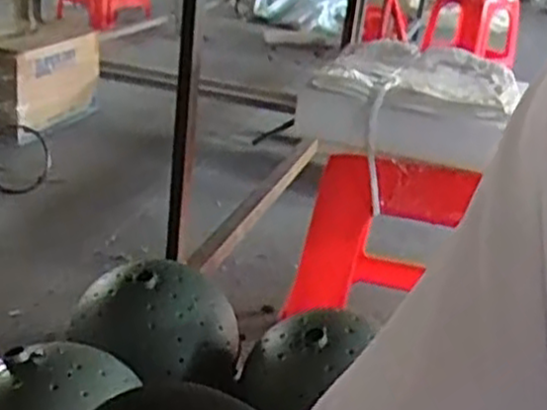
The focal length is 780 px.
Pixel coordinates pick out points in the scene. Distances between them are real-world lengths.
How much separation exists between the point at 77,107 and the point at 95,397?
201.6 cm

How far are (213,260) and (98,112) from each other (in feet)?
3.181

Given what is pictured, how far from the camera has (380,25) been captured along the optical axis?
239.9 centimetres

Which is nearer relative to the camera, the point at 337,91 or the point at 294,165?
the point at 337,91

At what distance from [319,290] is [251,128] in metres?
1.265

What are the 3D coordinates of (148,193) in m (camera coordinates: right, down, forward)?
(-0.307, -0.029, 1.921)

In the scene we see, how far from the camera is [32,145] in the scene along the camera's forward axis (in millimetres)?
2372

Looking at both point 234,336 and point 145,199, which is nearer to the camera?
point 234,336

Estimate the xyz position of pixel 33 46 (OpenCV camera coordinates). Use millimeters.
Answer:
(-666, -438, 2154)

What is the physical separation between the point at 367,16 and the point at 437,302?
6.775 ft

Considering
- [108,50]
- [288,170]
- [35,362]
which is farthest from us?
[108,50]

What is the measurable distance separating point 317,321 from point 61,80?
1.827 metres

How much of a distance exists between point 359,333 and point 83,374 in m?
0.288

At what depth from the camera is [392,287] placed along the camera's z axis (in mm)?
1455

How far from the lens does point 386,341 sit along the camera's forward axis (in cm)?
33.8

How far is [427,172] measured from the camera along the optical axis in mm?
1004

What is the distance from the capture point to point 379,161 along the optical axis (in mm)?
995

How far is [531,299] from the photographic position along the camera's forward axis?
272 millimetres

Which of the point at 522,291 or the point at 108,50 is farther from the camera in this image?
the point at 108,50

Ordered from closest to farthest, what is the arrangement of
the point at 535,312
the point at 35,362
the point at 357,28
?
the point at 535,312
the point at 35,362
the point at 357,28

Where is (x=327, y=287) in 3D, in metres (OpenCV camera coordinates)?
(0.076, 0.115, 1.096)

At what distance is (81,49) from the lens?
2372 mm

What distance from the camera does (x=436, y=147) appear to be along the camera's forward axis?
91.9 cm
